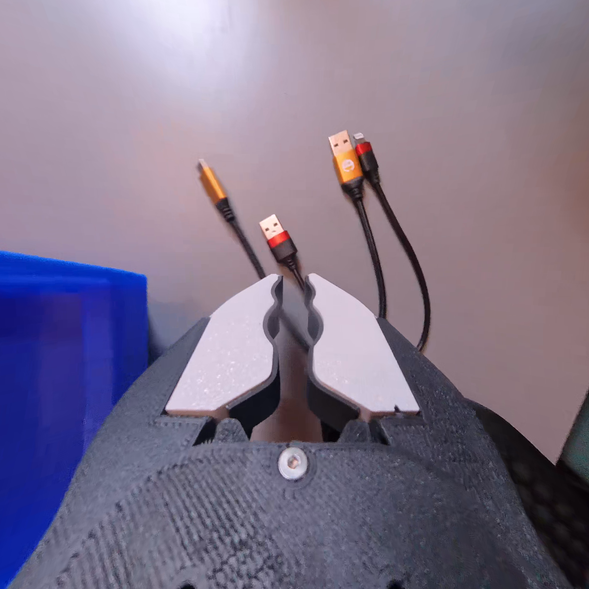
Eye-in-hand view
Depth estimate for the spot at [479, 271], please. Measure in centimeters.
~16.6 cm

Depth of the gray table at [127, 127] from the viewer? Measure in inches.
~6.1 in

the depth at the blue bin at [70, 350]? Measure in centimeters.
~15.4 cm

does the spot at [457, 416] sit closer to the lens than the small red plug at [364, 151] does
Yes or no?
yes

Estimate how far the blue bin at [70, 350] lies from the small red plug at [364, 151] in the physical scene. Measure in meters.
~0.222 m

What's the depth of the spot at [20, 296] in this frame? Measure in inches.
~6.0 in

